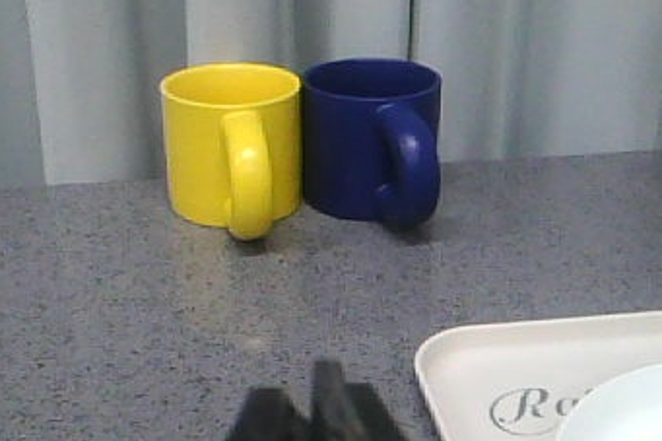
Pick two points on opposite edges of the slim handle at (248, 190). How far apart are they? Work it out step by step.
Actual size ≈ 7.4 cm
Opposite edges: (244, 111), (251, 237)
Size in pixels = sqrt((251 - 244)^2 + (237 - 111)^2) = 126 px
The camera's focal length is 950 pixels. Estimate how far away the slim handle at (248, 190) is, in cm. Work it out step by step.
Distance from the camera = focal length * actual size / size in pixels = 950 * 7.4 / 126 = 55.8 cm
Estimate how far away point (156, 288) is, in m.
0.527
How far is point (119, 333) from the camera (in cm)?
48.6
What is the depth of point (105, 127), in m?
0.655
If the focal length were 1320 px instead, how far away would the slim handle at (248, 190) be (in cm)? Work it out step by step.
Distance from the camera = focal length * actual size / size in pixels = 1320 * 7.4 / 126 = 77.5 cm
